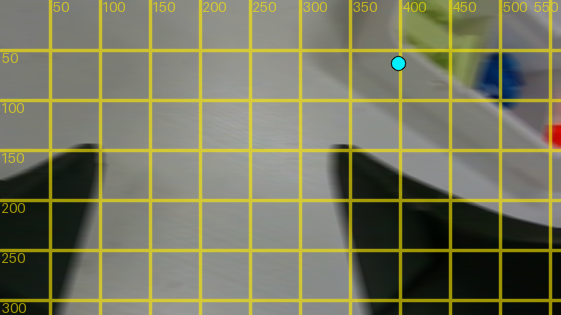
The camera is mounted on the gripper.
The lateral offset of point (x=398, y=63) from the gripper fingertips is 0.118 meters to the right.
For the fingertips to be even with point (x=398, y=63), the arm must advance 0.116 meters.
